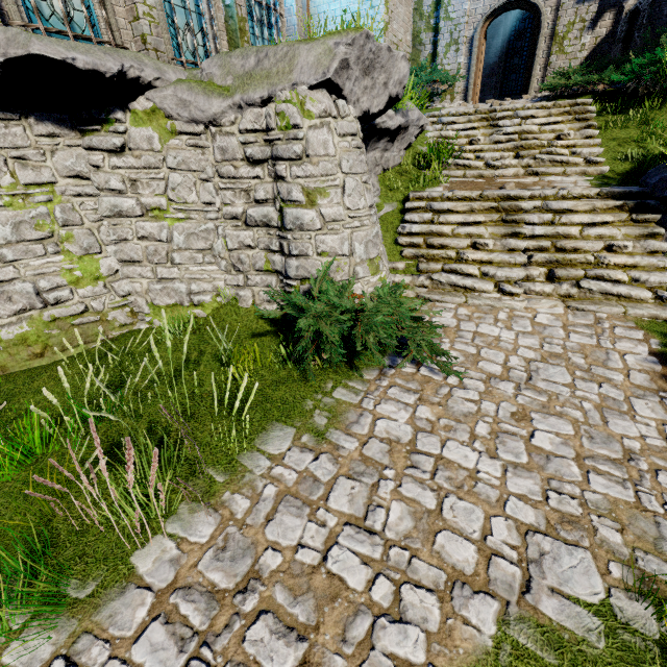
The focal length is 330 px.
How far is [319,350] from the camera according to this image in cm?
455

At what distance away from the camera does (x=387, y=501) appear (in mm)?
3021

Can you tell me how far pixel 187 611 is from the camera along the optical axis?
90.6 inches

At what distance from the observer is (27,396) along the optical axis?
452 centimetres

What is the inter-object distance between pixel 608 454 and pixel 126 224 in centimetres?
751

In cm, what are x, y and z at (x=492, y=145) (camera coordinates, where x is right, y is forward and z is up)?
(434, 912, 514)

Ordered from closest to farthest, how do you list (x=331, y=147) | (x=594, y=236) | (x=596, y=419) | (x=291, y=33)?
(x=596, y=419), (x=331, y=147), (x=594, y=236), (x=291, y=33)

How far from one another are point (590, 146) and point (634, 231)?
3.67 meters

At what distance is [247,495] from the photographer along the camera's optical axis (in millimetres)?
3055

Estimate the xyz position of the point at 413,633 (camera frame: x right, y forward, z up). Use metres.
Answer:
(0.53, 2.21, -1.98)

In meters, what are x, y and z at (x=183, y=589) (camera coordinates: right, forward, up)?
(-1.08, 2.42, -1.85)

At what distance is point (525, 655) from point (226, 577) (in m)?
2.07

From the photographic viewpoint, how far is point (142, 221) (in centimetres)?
573

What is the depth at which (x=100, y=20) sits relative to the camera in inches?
258

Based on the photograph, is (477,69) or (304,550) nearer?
(304,550)

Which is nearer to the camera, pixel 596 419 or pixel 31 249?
pixel 596 419

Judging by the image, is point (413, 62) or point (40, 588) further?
point (413, 62)

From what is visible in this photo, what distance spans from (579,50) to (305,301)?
46.4 feet

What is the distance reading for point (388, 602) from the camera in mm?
2354

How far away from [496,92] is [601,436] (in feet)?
62.4

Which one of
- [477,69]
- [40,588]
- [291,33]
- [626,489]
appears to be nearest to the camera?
[40,588]

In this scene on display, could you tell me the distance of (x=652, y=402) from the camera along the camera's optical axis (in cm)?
420

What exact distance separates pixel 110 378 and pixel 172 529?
9.52 feet
